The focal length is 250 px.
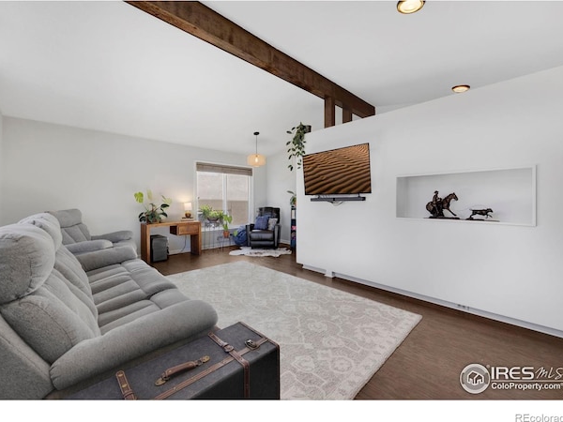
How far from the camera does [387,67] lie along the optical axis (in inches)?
120

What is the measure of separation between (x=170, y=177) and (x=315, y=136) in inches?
133

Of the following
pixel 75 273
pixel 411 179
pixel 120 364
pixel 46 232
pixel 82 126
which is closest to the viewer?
pixel 120 364

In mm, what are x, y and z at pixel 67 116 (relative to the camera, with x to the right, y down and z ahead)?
(-3400, -1492, 3874)

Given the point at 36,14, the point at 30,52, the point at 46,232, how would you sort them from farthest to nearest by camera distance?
the point at 30,52
the point at 36,14
the point at 46,232

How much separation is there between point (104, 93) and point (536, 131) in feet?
15.9

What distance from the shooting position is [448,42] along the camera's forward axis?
8.24 ft

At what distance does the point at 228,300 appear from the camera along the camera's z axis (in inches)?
116

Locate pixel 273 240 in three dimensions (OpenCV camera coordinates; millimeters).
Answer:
(-197, 697, 5891)

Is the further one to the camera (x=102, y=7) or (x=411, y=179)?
(x=411, y=179)

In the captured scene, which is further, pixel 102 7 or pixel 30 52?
pixel 30 52

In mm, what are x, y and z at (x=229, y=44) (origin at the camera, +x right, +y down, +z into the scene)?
(-494, -1568, 2347)

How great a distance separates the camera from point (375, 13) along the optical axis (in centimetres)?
217

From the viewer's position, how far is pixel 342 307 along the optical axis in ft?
9.13

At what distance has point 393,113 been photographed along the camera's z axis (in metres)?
3.18

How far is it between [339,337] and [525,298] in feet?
5.87

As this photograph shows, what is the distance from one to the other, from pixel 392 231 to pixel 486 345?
143 centimetres

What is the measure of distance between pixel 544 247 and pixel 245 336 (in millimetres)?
2765

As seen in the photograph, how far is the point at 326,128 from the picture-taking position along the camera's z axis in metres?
3.85

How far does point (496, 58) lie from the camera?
2755 mm

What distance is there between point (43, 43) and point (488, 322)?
198 inches

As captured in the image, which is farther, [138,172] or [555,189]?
[138,172]

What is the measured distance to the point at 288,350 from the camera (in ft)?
6.50
